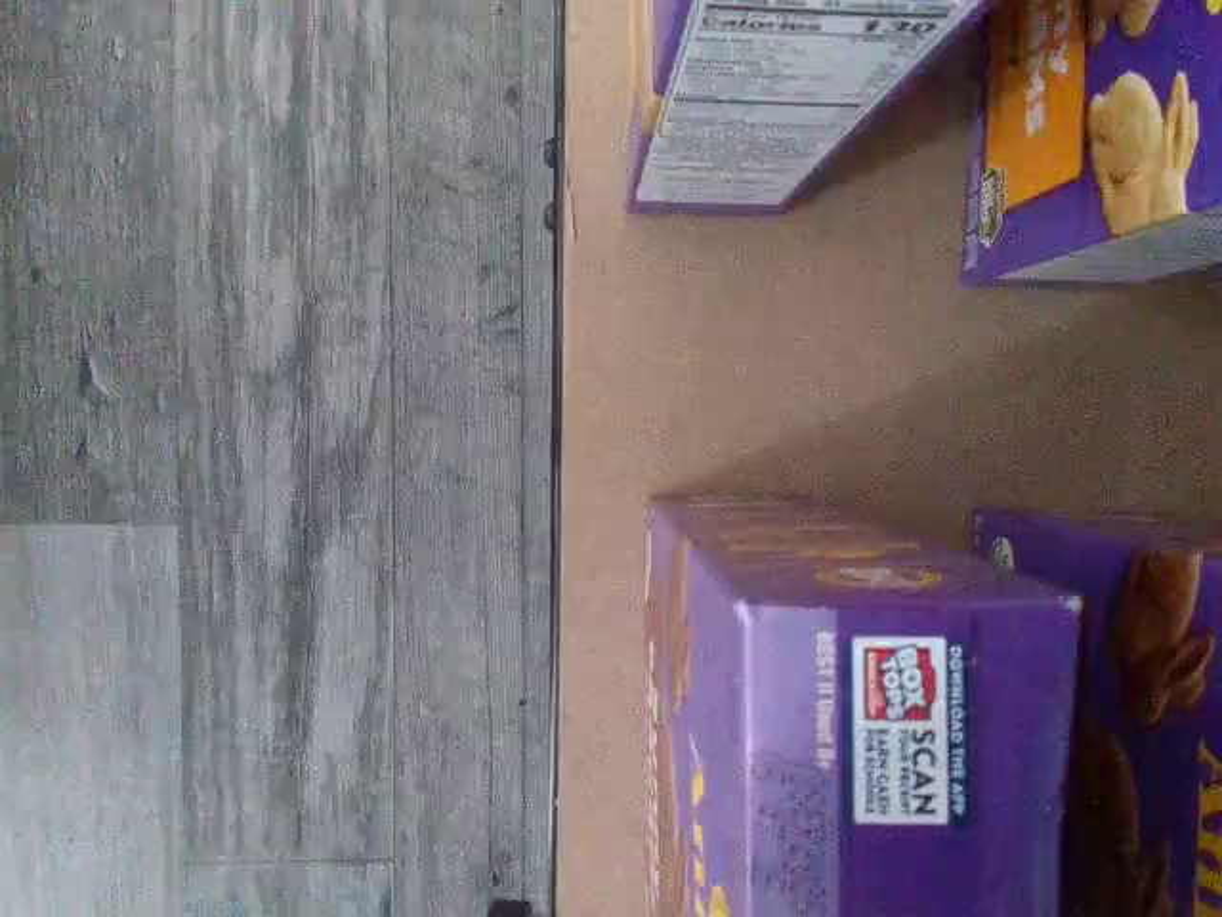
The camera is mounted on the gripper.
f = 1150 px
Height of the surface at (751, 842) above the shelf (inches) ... 7.9
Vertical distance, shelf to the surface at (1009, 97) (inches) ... 1.4
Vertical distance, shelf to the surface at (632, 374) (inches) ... 0.0
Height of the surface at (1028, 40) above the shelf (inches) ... 1.9
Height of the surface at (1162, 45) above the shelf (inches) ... 4.6
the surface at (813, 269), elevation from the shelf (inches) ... 0.0
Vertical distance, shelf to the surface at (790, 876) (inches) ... 8.0
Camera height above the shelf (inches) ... 13.9
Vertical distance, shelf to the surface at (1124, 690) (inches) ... 4.2
